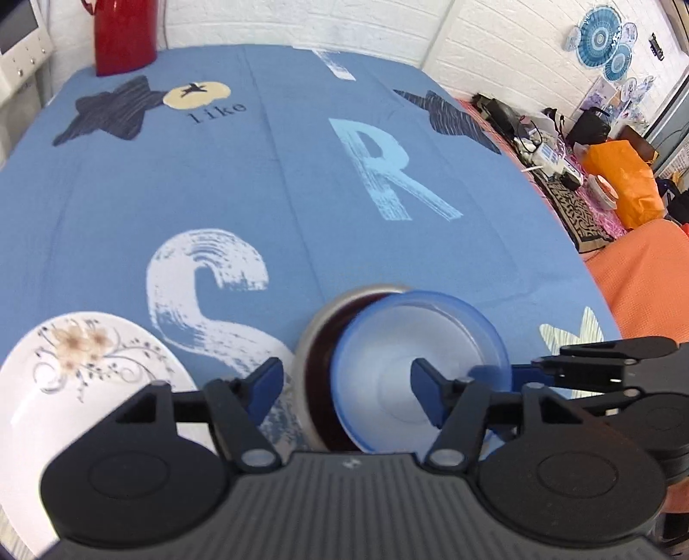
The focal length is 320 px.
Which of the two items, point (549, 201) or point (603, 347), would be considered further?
point (549, 201)

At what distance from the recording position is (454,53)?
2.371ft

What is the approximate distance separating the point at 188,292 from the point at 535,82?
127.4cm

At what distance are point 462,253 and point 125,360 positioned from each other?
1.109 feet

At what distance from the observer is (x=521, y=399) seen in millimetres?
85

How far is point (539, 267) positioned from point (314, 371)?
35.1cm

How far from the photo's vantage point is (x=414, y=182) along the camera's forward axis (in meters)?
0.39

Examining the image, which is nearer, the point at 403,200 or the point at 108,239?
the point at 108,239

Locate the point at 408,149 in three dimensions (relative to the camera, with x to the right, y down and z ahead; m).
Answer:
(0.079, -0.201, 0.439)

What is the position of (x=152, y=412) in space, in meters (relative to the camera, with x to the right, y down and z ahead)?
(-0.062, 0.038, 0.078)

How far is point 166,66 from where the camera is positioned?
42.3cm

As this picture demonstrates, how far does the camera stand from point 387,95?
53.6 centimetres

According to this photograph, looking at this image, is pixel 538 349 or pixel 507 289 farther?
pixel 507 289

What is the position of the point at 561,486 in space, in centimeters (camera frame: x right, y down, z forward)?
(4.0, 3.9, 4.4)

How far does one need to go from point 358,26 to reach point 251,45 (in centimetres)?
26.2

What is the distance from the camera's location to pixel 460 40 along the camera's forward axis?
68.3cm

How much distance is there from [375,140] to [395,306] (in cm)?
31.1

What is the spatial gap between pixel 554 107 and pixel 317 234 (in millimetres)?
1324

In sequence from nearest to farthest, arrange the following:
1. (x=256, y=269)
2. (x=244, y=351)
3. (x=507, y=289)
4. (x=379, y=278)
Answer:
1. (x=244, y=351)
2. (x=256, y=269)
3. (x=379, y=278)
4. (x=507, y=289)

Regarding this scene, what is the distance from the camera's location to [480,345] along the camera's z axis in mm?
202

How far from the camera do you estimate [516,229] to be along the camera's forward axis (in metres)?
0.42

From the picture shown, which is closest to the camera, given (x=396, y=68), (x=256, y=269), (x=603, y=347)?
(x=603, y=347)

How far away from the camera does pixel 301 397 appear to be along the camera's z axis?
0.580 feet
